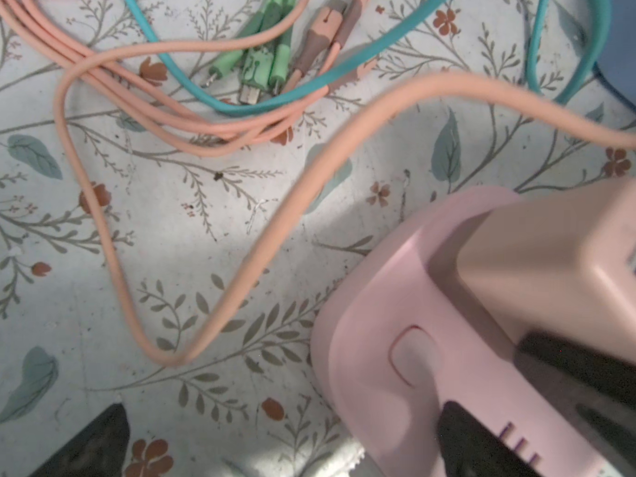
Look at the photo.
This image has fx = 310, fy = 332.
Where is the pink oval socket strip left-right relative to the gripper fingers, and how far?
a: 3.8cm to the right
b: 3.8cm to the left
a: 3.8cm to the right

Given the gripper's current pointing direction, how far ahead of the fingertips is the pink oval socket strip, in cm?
1.2cm

